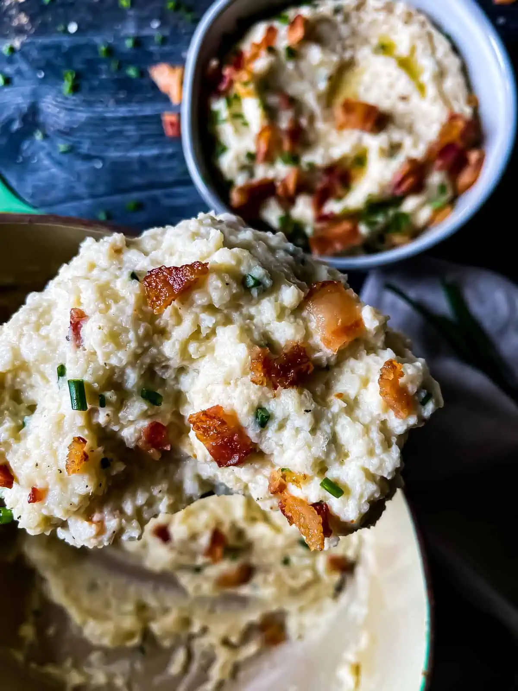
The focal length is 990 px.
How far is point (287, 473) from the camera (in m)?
0.190
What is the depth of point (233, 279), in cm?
18.5
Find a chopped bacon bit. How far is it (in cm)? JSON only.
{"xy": [335, 314], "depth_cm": 18.9}
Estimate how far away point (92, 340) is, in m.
0.183
